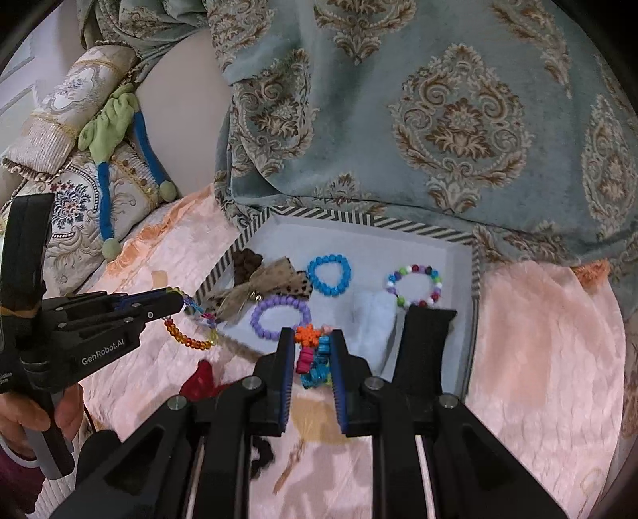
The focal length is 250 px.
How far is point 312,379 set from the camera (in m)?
0.119

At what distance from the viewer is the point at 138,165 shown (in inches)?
25.18

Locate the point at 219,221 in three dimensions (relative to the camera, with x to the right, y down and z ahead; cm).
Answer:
(-18.4, -10.6, 47.6)

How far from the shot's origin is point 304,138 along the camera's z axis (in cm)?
35.4

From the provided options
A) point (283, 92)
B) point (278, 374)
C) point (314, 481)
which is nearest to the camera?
point (278, 374)

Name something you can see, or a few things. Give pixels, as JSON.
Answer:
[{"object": "multicoloured star-bead bracelet", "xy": [313, 355]}]

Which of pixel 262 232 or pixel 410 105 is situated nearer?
pixel 410 105

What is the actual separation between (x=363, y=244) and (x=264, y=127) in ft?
0.886

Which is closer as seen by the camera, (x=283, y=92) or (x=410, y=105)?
(x=410, y=105)

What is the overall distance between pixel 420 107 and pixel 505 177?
153 mm

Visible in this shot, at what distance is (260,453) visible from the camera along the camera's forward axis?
0.584 feet

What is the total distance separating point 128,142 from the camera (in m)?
0.626

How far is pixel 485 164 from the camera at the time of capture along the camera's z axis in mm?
244

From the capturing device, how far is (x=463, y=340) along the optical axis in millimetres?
211

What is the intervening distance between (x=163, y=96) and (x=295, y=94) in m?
0.470

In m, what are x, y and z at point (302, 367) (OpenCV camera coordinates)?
(-0.003, 0.046, 0.114)

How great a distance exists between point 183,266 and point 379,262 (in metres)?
0.334

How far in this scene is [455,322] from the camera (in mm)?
229
